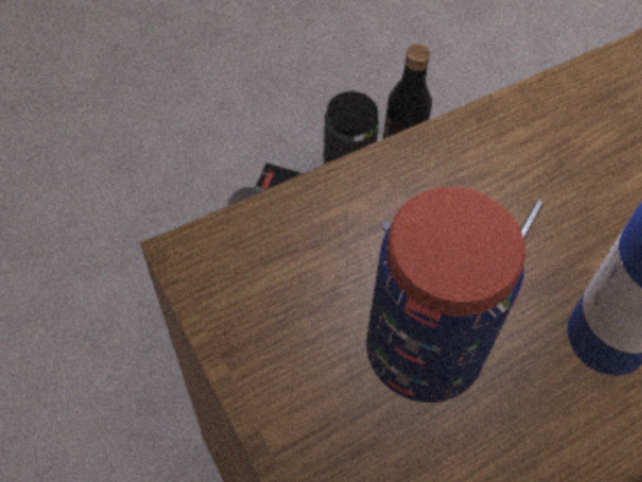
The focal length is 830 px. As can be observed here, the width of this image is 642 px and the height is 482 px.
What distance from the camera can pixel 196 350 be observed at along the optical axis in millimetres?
567

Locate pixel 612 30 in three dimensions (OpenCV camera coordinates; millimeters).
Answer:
(500, -360, 1367)

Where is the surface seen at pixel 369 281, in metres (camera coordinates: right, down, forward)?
(0.036, 0.029, 0.595)

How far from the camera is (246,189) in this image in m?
1.028

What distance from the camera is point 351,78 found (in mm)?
1298

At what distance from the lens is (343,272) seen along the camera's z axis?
59.8 cm

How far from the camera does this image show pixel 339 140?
1.088 meters

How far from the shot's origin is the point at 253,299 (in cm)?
58.7

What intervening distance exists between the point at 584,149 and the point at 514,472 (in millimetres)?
274

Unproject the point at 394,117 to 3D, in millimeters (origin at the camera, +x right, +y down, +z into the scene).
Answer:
(99, -165, 1098)

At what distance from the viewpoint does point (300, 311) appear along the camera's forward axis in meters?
0.582

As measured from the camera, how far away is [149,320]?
1.086 metres

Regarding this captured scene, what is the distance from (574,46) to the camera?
4.414ft
